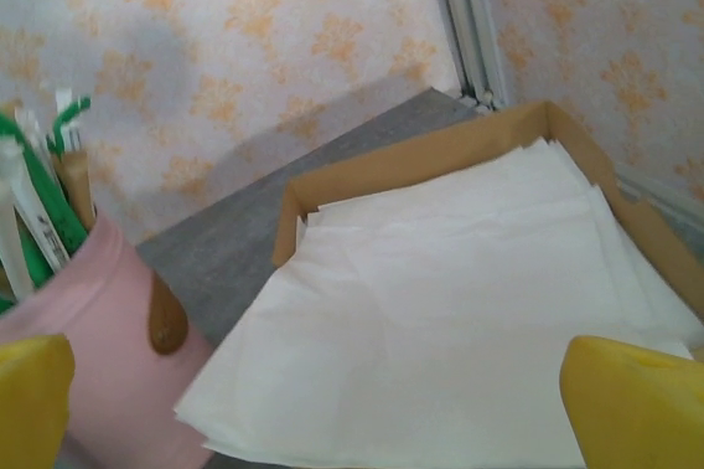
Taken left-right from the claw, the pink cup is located ten centimetres to the left.
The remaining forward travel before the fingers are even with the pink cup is ten centimetres.
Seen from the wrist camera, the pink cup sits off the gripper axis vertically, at sixteen centimetres down.
